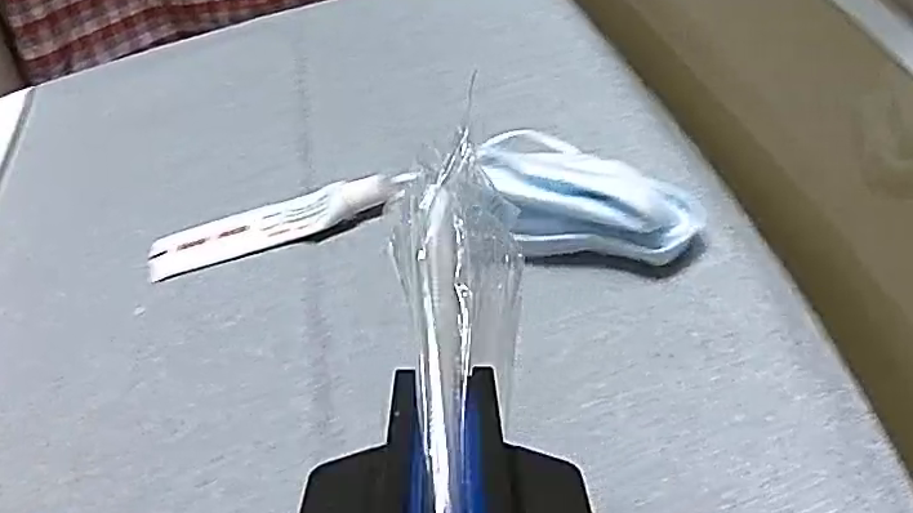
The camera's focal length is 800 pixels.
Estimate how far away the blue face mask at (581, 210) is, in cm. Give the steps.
Physical span ≈ 4.1 cm
Edges: (566, 252), (602, 157)
Span in the image = √((602 - 566)² + (252 - 157)²) = 102 px
Depth = focal length · physical span / span in the image = 800 · 4.1 / 102 = 32.2 cm
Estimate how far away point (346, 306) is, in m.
0.33
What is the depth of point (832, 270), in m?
0.30
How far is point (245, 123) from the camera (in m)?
0.44
